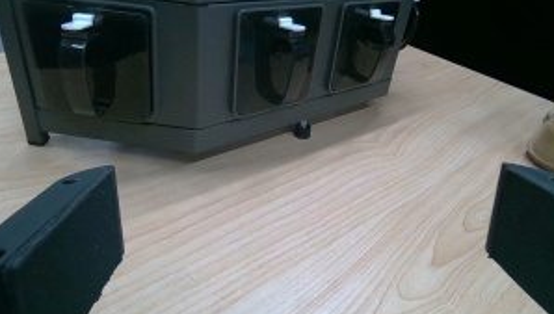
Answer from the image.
the depth at the surface at 302,244?
Answer:
Measured from the camera, the surface at 302,244 is 27.9cm away.
i need the depth for the surface at 432,183
Answer:
From the viewpoint of this photo, the surface at 432,183 is 37.7cm away.
Tell me the distance between the camera and the surface at 326,143.
Answer:
From where the picture was taken, the surface at 326,143 is about 41.0cm away.
Which one is deeper in the image, the surface at 134,8 or the surface at 426,225?
Answer:
From the camera's viewpoint, the farther of the surface at 426,225 and the surface at 134,8 is the surface at 426,225.
